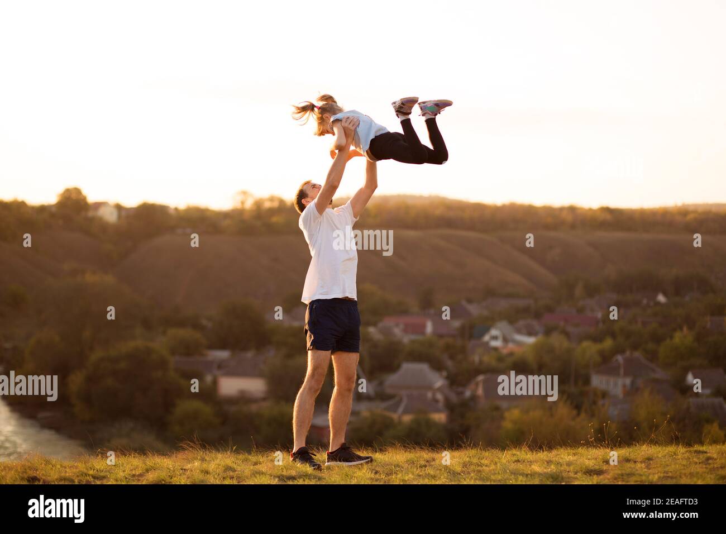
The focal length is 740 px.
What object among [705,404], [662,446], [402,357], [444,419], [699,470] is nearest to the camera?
[699,470]

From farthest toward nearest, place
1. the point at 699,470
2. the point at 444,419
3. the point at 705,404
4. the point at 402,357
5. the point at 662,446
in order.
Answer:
the point at 402,357 > the point at 444,419 > the point at 705,404 > the point at 662,446 > the point at 699,470

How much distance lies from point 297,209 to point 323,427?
31284 mm

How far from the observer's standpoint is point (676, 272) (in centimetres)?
6469

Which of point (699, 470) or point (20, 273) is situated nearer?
point (699, 470)

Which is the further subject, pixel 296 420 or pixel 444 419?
pixel 444 419

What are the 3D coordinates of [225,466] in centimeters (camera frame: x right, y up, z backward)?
(-119, -173, -641)

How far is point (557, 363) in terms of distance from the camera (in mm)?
52875

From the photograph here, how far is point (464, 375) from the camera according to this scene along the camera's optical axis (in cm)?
5519

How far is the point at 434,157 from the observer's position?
20.4ft

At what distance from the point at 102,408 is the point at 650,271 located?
5717 centimetres

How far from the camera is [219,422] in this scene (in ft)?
136

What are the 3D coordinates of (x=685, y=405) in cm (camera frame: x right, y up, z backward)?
(1443, -621, -3309)

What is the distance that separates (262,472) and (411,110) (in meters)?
3.25

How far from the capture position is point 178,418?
3962cm

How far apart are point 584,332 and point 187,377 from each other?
106 ft

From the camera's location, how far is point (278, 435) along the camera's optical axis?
38.1 metres

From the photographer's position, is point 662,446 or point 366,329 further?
point 366,329

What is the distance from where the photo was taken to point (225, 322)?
211 ft

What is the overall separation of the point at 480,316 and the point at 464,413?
33096mm

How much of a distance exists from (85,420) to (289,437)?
10877mm

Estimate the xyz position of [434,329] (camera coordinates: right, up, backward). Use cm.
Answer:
(714, -625, -7362)

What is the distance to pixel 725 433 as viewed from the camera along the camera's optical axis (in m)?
23.2
